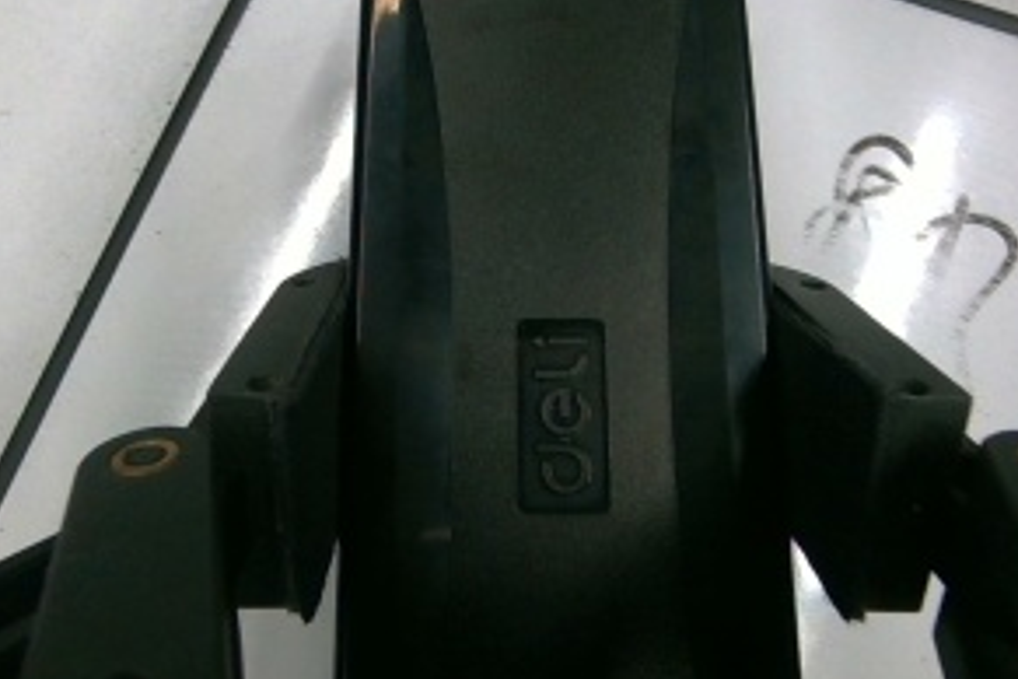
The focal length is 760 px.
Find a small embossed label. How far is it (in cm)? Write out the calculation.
Location: (561, 344)
Edge pixels: (563, 320), (563, 509)
Size in the image = 509 - 320 = 189 px
Real size ~ 1.9 cm
Distance from the camera = focal length * real size / size in the image = 760 * 1.9 / 189 = 7.6 cm
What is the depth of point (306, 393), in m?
0.069
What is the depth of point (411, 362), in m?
0.078
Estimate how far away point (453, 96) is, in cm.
8.4
